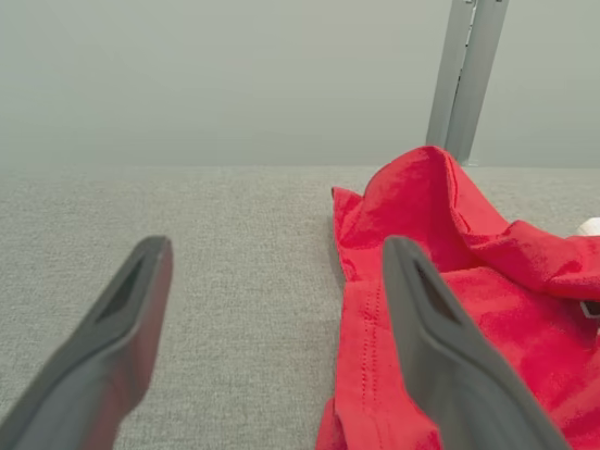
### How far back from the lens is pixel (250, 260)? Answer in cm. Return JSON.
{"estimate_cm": 33.0}

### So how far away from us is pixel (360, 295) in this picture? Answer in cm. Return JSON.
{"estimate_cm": 26.0}

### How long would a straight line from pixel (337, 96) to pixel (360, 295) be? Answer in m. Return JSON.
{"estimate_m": 0.523}

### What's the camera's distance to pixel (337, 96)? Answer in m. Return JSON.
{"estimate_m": 0.738}

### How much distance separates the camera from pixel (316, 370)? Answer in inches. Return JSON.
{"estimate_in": 10.2}

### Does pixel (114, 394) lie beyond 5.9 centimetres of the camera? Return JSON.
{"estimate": true}

